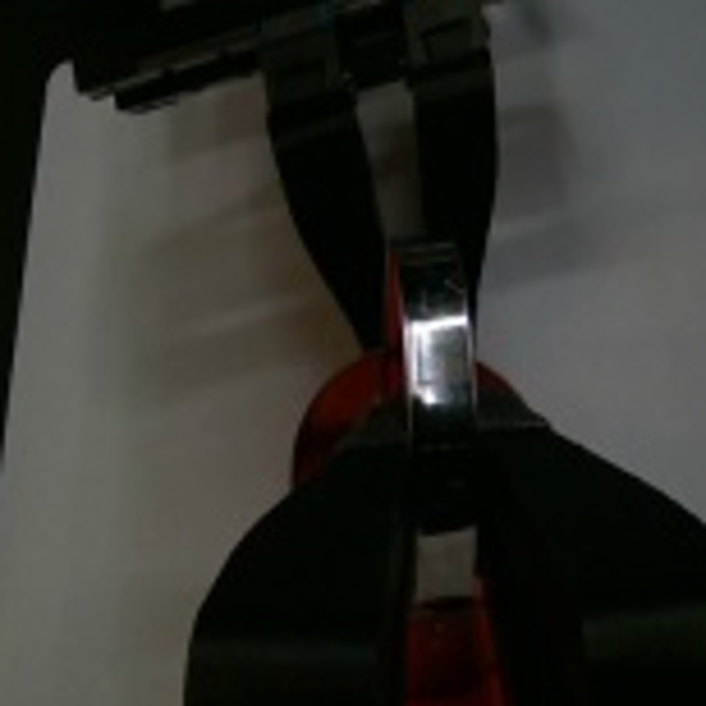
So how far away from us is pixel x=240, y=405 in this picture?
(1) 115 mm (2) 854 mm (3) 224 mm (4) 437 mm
3
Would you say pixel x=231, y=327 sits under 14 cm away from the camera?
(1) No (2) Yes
1
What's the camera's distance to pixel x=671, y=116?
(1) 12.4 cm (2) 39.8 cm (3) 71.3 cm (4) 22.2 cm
4
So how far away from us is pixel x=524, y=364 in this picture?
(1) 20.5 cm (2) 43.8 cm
1
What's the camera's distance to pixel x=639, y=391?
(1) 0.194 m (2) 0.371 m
1
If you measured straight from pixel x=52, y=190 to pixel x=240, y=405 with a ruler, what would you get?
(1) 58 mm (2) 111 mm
2
